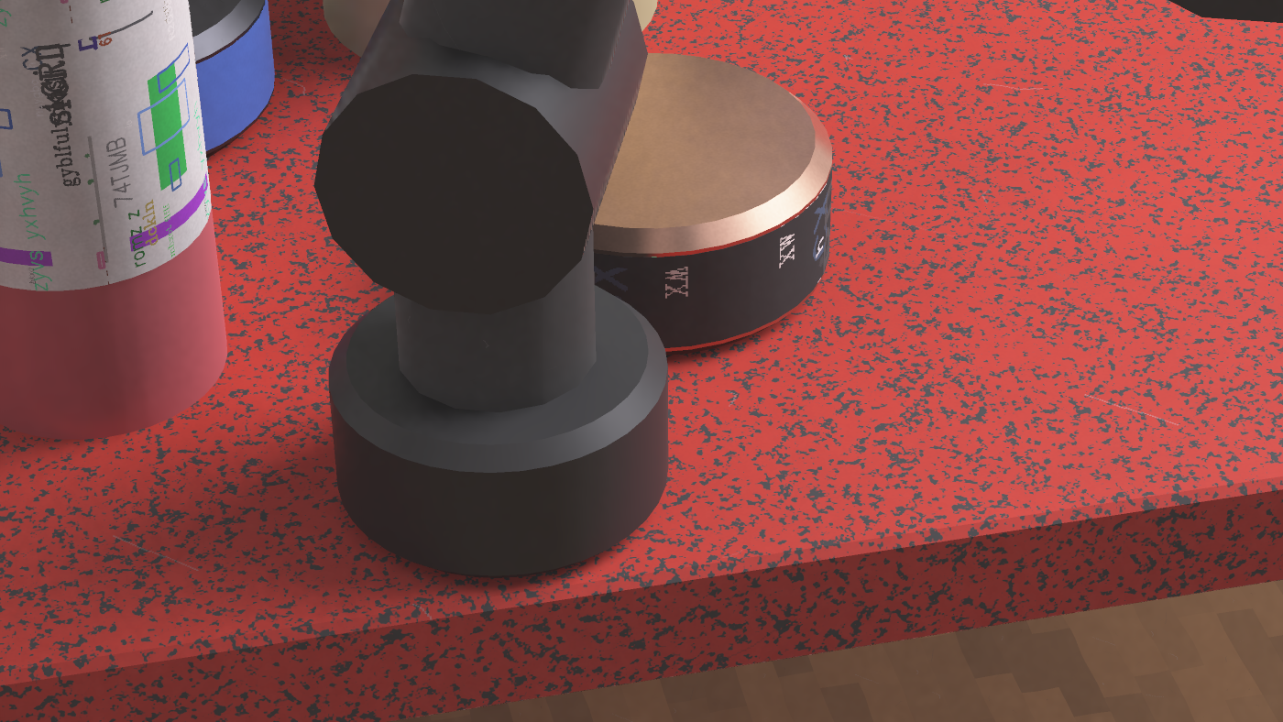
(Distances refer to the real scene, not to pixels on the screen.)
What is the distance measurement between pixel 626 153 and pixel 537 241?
121mm

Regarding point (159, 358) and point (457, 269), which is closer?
point (457, 269)

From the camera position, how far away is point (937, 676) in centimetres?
190.1

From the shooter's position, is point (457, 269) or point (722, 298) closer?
point (457, 269)

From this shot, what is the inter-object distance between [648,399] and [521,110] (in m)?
0.086

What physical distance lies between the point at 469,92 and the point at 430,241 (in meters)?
0.035

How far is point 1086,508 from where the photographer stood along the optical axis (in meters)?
0.631

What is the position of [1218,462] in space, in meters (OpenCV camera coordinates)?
(0.125, 0.022, 0.643)

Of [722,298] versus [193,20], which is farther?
[193,20]

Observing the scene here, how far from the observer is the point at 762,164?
0.677 m

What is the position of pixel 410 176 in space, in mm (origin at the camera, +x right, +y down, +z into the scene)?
(-44, -35, 560)

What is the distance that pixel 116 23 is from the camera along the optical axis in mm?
599

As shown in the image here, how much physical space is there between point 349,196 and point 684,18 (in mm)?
253

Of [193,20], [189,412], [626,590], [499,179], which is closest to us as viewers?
[499,179]

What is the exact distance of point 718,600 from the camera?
62.1 centimetres

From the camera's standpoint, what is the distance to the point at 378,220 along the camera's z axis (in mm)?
568

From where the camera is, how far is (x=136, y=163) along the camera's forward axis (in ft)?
2.032

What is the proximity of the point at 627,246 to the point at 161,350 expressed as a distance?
4.13 inches

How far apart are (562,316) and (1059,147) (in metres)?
0.199

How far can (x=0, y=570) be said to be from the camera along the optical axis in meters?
0.617

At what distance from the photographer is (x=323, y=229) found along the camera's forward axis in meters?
0.720

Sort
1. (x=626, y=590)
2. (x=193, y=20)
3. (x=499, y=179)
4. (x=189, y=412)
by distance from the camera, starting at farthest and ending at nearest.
(x=193, y=20) → (x=189, y=412) → (x=626, y=590) → (x=499, y=179)

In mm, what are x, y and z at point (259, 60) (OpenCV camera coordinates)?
(-97, -76, 749)
